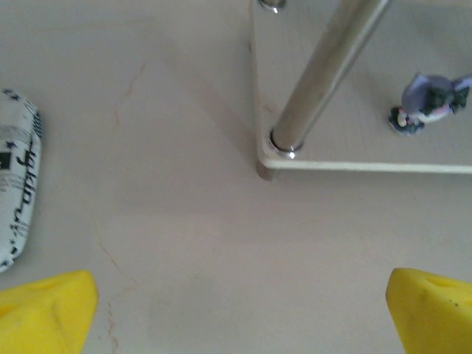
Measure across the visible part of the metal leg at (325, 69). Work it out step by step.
Physical size ≈ 2.0 cm
Edges: (310, 60), (341, 79)
Size in the image = √((341 − 310)² + (79 − 60)²) = 36 px
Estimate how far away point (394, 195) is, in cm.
30.2
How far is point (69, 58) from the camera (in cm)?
31.2
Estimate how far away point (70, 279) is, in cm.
8.3
